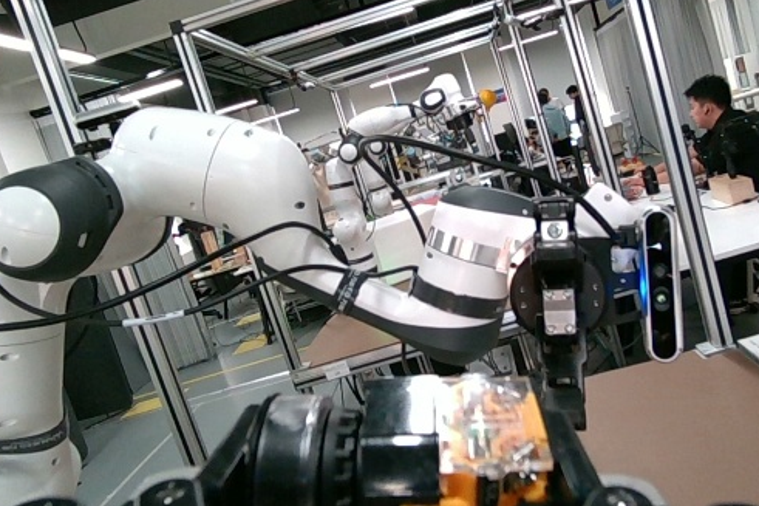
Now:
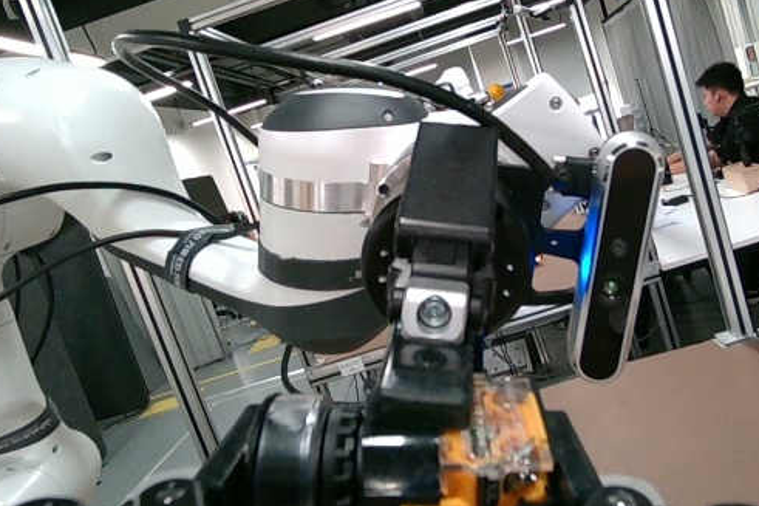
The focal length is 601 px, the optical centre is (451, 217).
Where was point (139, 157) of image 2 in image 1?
moved
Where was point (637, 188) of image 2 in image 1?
moved
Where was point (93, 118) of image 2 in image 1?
moved
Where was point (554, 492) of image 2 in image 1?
on the gripper
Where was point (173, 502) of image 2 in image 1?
on the gripper
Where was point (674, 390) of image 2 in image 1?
[654, 399]
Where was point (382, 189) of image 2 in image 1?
moved
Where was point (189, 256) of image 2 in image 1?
moved
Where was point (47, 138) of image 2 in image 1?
moved
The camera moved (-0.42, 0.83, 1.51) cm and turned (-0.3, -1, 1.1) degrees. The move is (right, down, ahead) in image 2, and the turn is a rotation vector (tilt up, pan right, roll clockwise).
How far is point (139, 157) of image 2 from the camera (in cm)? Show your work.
Same point in image 1: it moved, so can't triangulate
Depth ≈ 45.9 cm
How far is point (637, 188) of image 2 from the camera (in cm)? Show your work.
Same point in image 1: it moved, so can't triangulate
Depth ≈ 23.0 cm
